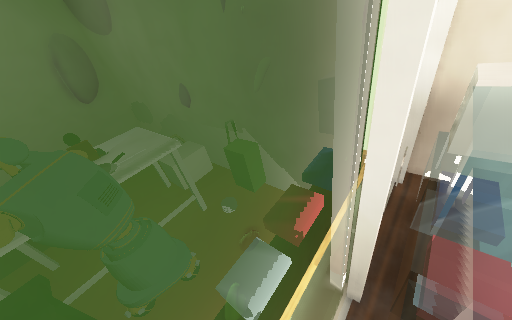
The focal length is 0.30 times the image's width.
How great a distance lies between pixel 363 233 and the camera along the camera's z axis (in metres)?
0.44

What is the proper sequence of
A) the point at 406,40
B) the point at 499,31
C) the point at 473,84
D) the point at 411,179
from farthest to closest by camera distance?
1. the point at 411,179
2. the point at 499,31
3. the point at 473,84
4. the point at 406,40

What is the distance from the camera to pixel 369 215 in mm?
397

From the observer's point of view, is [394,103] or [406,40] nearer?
[406,40]

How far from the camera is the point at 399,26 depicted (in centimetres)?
21.7

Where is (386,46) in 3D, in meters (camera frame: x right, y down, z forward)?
(0.156, -0.136, 0.234)

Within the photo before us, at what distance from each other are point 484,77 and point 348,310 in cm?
76.4

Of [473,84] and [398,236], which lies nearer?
[473,84]

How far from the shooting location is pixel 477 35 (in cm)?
68.4

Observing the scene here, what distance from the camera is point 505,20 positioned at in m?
0.63

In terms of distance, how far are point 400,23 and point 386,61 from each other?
39 mm

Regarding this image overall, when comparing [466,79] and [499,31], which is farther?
[466,79]

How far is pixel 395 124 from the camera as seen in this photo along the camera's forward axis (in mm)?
274

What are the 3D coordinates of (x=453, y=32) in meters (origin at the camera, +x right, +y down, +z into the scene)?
(0.721, -0.465, 0.714)

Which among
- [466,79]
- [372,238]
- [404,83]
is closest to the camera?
[404,83]

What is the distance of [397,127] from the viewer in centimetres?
27.5

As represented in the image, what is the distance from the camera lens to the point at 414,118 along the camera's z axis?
78.3 centimetres

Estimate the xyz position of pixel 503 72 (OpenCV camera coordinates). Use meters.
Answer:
(0.643, -0.227, 0.508)

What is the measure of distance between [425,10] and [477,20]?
0.81 meters

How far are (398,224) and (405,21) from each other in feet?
2.75

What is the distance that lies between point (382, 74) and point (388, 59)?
0.02 metres

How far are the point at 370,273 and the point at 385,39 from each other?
747 millimetres

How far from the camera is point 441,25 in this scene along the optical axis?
1.983ft
